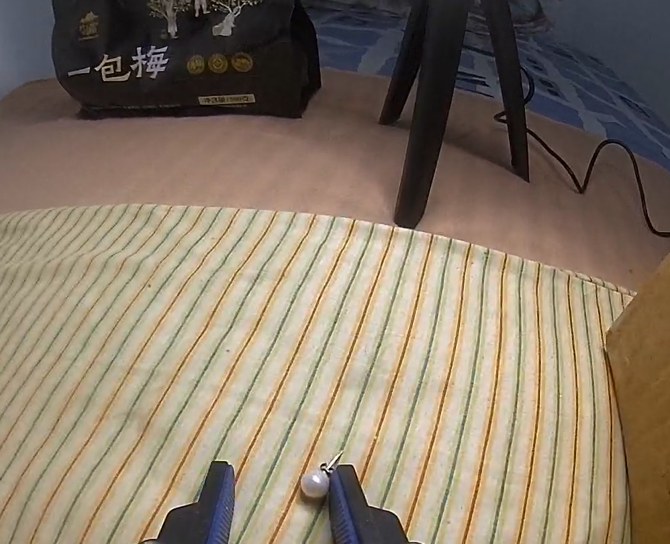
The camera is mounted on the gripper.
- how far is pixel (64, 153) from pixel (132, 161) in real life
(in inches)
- 3.4 in
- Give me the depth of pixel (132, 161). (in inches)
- 10.3 in
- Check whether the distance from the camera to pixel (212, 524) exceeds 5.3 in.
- no
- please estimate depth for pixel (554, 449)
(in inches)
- 4.9 in
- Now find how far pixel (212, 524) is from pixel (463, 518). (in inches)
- 3.1 in
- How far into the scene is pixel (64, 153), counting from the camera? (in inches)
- 11.1 in
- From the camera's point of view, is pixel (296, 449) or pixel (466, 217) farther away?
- pixel (466, 217)
